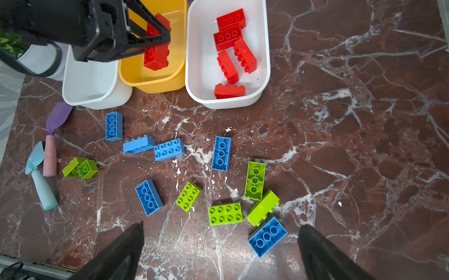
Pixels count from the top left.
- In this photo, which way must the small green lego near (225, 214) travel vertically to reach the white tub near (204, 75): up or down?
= up
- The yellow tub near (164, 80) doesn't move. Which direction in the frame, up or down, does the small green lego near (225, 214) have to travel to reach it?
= up
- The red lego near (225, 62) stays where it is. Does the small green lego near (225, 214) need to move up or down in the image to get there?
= up
